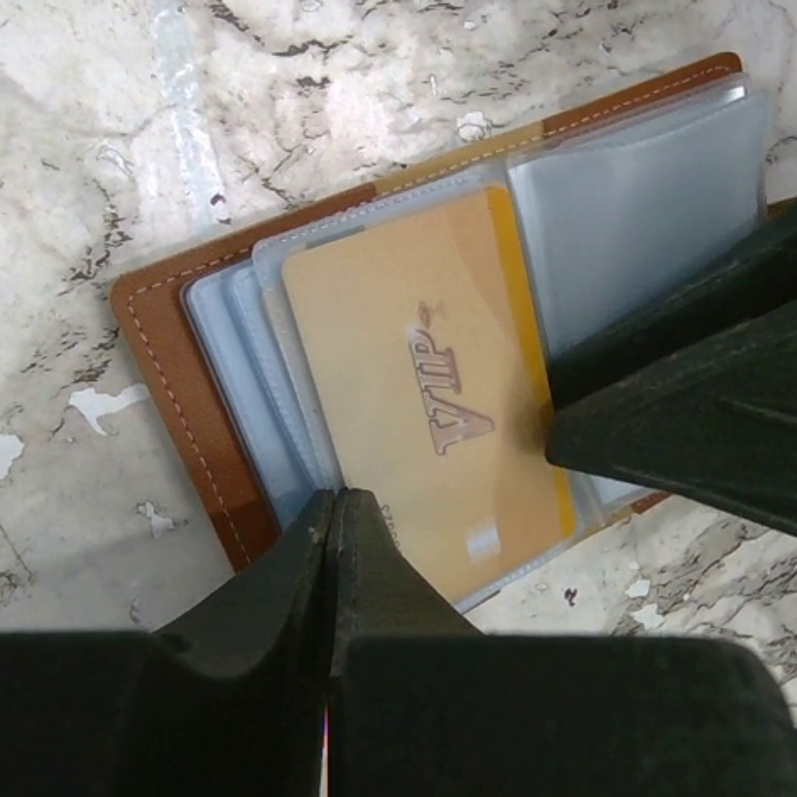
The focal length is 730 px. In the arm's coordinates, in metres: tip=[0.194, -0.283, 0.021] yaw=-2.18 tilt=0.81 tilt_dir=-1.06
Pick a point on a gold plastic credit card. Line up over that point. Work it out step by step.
Gold plastic credit card: pixel (421, 387)
Going straight down, the gripper lands at: (313, 489)
Offset right in the picture ≈ 0.019 m
Offset up in the picture ≈ 0.023 m
Picture right, in the arm's axes = (cos(yaw), sin(yaw)) = (cos(-2.18), sin(-2.18)) = (-0.572, -0.820)
Picture up, in the arm's axes = (-sin(yaw), cos(yaw)) = (0.820, -0.572)
Move = offset right * picture right + offset up * picture up = 0.019 * (-0.572, -0.820) + 0.023 * (0.820, -0.572) = (0.008, -0.029) m
Goal = tip + move = (0.194, -0.283) + (0.008, -0.029) = (0.202, -0.312) m
Length of the move = sqrt(0.008^2 + (-0.029)^2) = 0.030 m
Lined up already (within 0.02 m)? 0.030 >= 0.02, so no
